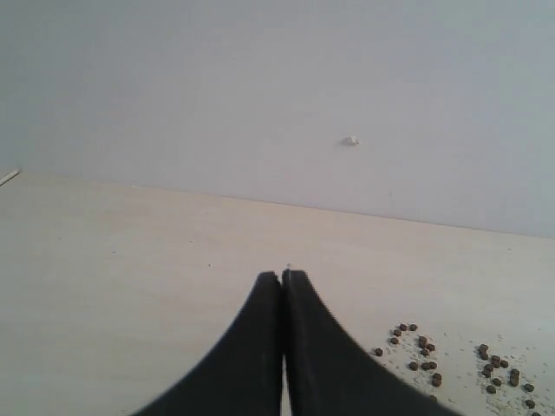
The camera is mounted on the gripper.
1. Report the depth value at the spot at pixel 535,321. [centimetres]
50.8cm.
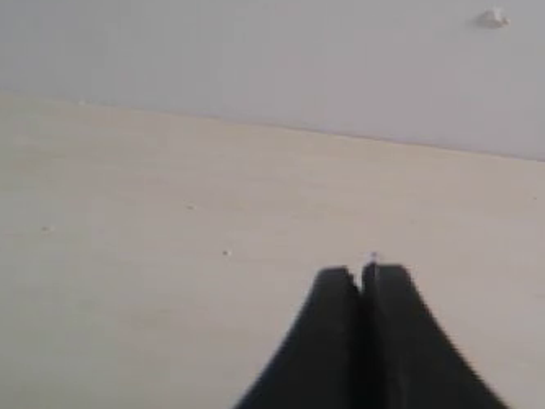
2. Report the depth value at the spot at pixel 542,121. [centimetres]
66.2cm.
